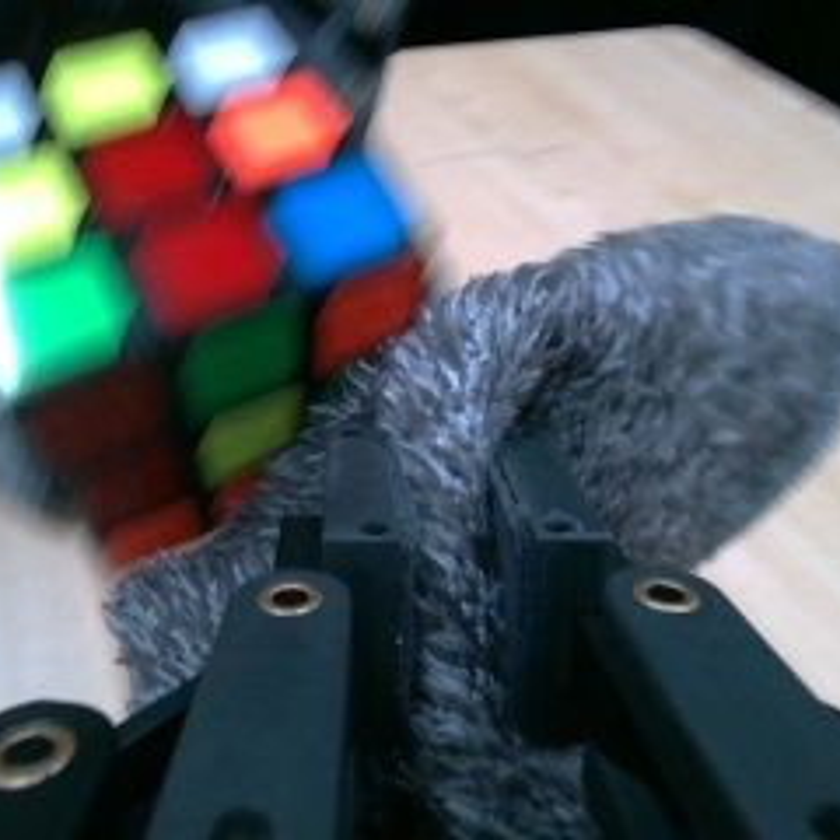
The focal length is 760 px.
| the cube span across (cm) | 1.7 |
| depth at the cube (cm) | 9.3 |
| sensor-to-cloth distance (cm) | 10.1 |
| the cloth at (x=656, y=369) ↔ the cube at (x=152, y=264) distance (cm) | 6.6 |
